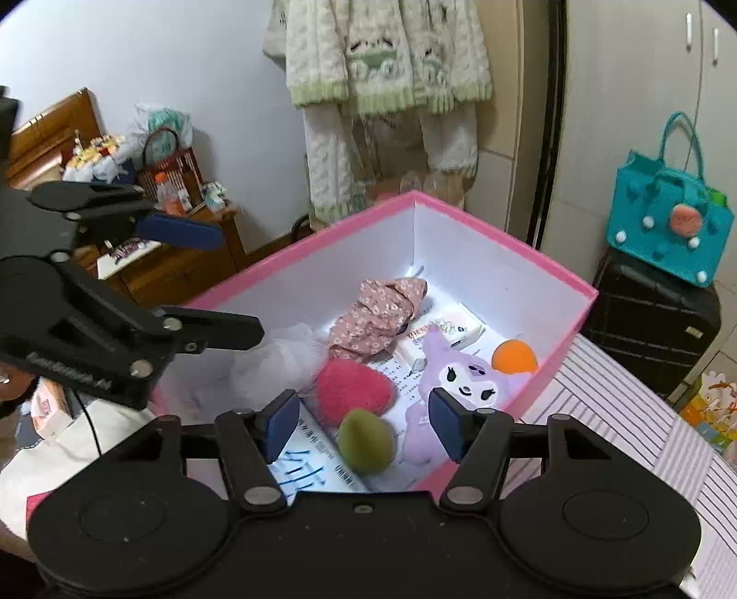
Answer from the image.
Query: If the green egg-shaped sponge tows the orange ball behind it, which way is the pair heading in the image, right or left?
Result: Left
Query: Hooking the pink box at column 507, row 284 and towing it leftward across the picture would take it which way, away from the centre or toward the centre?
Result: Toward the centre
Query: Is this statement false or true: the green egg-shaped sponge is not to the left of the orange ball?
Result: False
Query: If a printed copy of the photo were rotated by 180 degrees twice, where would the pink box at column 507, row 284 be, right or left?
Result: Right
